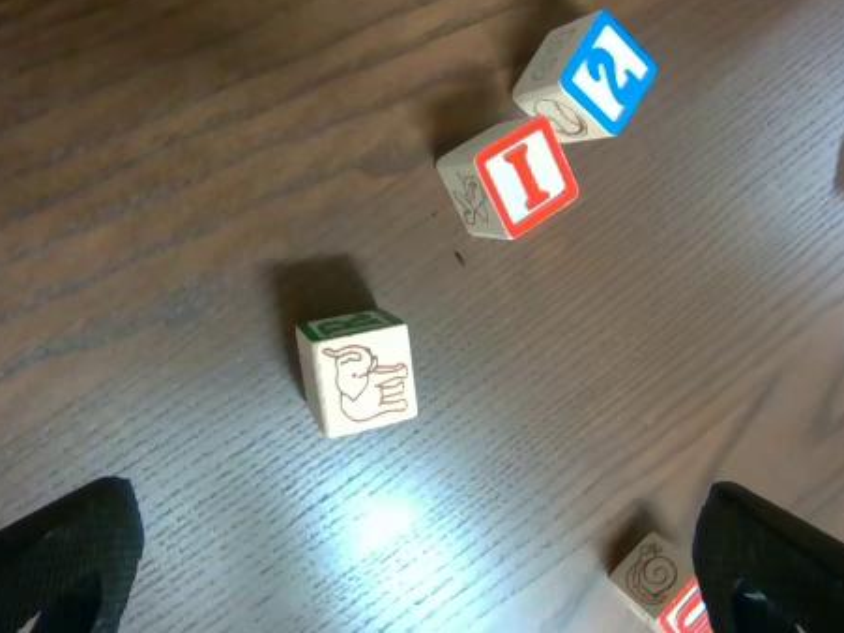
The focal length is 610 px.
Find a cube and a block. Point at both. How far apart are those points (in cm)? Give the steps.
Cube: at (506, 173), depth ≈ 18.8 cm
Block: at (588, 77), depth ≈ 19.3 cm
Difference across the image ≈ 4.2 cm
Depth difference = 19.3 − 18.8 = 0.5 cm
Distance = √(difference across the image² + depth difference²) = √(4.2² + 0.5²) = 4.2 cm
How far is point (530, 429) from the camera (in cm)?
24.3
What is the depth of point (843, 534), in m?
0.329
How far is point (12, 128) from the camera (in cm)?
16.5
